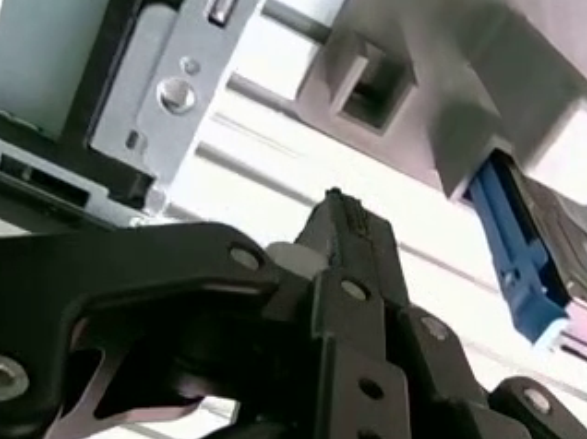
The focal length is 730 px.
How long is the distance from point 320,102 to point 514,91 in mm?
113

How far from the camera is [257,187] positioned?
0.389 metres

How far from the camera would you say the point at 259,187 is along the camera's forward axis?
0.389m

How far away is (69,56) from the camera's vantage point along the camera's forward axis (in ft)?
0.660

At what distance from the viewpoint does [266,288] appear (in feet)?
0.371

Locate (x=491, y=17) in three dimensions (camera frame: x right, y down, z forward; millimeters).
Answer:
(90, -91, 339)

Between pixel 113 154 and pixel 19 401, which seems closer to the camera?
pixel 19 401

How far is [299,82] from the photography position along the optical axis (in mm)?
363

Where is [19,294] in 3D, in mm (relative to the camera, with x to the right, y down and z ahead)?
(-32, 9, 86)

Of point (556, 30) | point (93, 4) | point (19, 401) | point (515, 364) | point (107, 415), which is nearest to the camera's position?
point (19, 401)

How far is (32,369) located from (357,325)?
1.98 inches

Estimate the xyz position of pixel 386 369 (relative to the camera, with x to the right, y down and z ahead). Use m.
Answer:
(0.013, 0.021, 0.099)

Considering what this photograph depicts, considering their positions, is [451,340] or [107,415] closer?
[107,415]

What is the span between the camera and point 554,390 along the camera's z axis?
0.442 m

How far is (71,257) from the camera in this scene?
0.096m

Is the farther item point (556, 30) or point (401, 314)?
point (556, 30)

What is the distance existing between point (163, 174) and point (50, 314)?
0.119 meters

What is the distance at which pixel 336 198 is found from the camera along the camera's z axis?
0.161 meters

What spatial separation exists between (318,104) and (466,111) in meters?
0.072

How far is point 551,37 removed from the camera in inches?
13.41

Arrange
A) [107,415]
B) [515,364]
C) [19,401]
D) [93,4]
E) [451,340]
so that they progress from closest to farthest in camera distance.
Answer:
[19,401]
[107,415]
[451,340]
[93,4]
[515,364]

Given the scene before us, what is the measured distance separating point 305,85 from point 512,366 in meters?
0.213

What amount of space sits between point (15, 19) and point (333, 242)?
11.4cm
